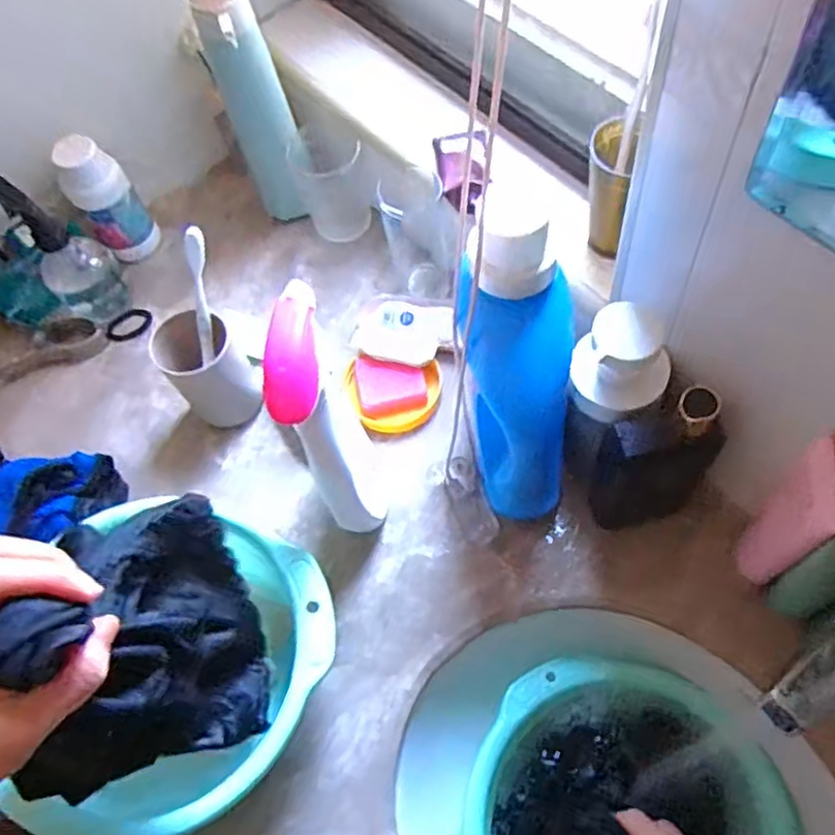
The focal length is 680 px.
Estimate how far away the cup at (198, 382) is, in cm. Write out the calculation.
Edges: (168, 317), (250, 423)
Real span: about 12.8 cm
Apparent span = sqrt((250 - 168)^2 + (423 - 317)^2) = 134 px
Distance = focal length * real span / apparent span = 680 * 12.8 / 134 = 65.0 cm
